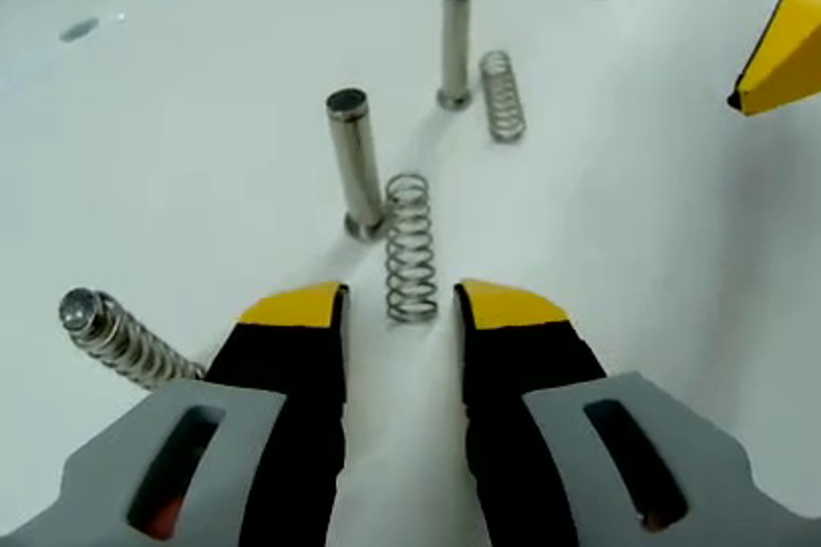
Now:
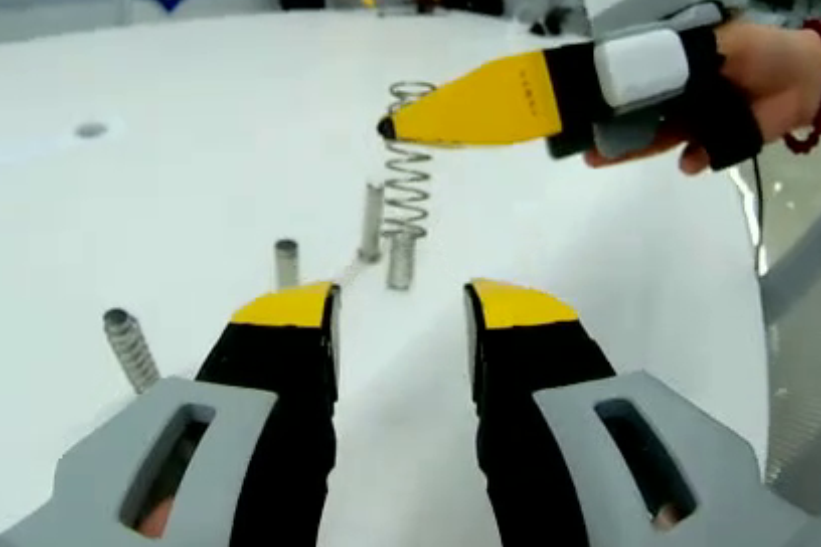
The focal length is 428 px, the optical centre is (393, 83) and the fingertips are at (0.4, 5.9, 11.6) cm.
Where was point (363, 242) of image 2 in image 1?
[444, 80]
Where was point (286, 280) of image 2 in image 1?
[345, 155]
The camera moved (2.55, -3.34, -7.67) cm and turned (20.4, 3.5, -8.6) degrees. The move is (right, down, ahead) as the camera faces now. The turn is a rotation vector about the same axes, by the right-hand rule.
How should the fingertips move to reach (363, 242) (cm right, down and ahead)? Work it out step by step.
In image 1: (444, 80)
Lens distortion: small
Without the rotation = (444, 80) rotated by (-20.4, -3.5, 8.6) degrees = (408, 244)
Shift in x = 408 - 363 = 45 px
Pixels from centre = 408 - 393 = 15 px
Depth = (focal length · move right - pixels from centre · move ahead) / shift = (428 · 2.55 - 15 · (-7.67)) / 45 = (1091.4 - (-115.05)) / 45 = 1206.45 / 45 = 26.8 cm
Right of the camera ≈ -2.0 cm
Down from the camera ≈ 10.5 cm
From the fingertips = (right, down, depth) - fingertips = (-2.0, 10.5, 26.8) - (0.4, 5.9, 11.6) = (-2.4, 4.6, 15.2) cm
Between the fingers? no
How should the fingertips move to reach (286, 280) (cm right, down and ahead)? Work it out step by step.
In image 1: (345, 155)
Lens distortion: too large to triangulate
Depth by eye ≈ 18.3 cm
Right of the camera ≈ -5.1 cm
Down from the camera ≈ 9.4 cm
From the fingertips = (right, down, depth) - fingertips = (-5.1, 9.4, 18.3) - (0.4, 5.9, 11.6) = (-5.5, 3.5, 6.7) cm
Between the fingers? no
